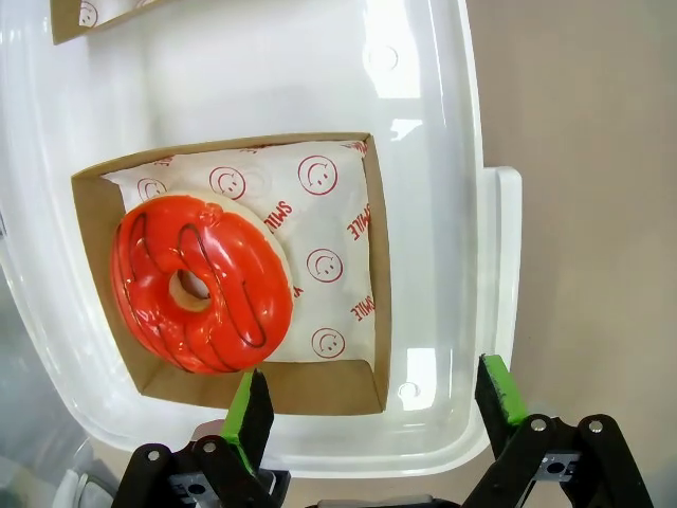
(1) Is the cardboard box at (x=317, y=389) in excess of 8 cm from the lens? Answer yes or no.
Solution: Yes
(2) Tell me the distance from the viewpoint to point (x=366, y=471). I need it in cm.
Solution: Somewhere near 21.4 cm.
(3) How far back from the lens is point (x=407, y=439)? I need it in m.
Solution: 0.215 m, roughly.
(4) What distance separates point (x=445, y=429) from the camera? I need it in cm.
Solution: Point (x=445, y=429) sits about 20.9 cm away.
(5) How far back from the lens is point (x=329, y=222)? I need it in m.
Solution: The camera is 0.172 m from point (x=329, y=222).
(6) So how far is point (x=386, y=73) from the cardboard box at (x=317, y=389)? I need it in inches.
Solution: I get 6.2 in.
